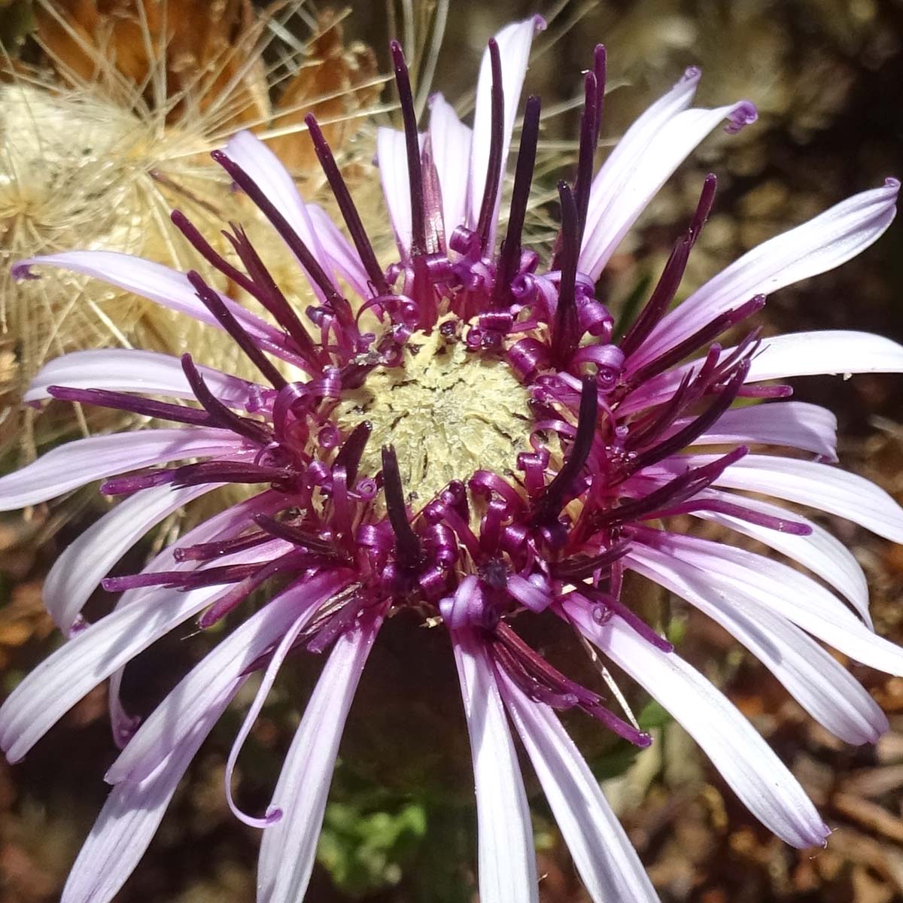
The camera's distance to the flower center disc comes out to 6.4 centimeters.
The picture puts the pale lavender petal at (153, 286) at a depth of 6.7 centimeters.
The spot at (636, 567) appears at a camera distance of 6.1 centimeters.
